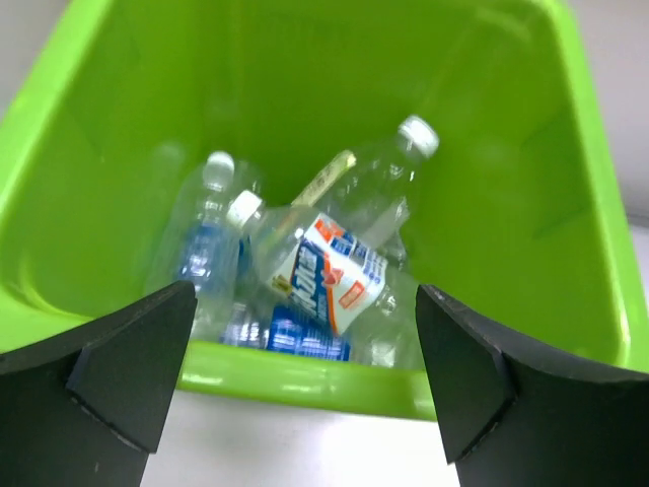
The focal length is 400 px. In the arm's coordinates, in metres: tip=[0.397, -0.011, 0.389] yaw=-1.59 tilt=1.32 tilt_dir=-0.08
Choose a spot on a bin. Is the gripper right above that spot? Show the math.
Bin: pixel (140, 86)
Going straight down, the gripper lands at: (297, 300)
Error right in the picture ≈ -0.097 m
Error up in the picture ≈ 0.151 m
Picture right, in the arm's axes = (cos(yaw), sin(yaw)) = (cos(-1.59), sin(-1.59)) = (-0.019, -1.000)
Picture up, in the arm's axes = (-sin(yaw), cos(yaw)) = (1.000, -0.019)
Move = error right · picture right + error up · picture up = -0.097 · (-0.019, -1.000) + 0.151 · (1.000, -0.019) = (0.153, 0.094) m
Goal = tip + move = (0.397, -0.011) + (0.153, 0.094) = (0.550, 0.083) m
Length of the move = √(0.153² + 0.094²) = 0.180 m
Lined up (within 0.02 m)? 0.180 ≥ 0.02, so no
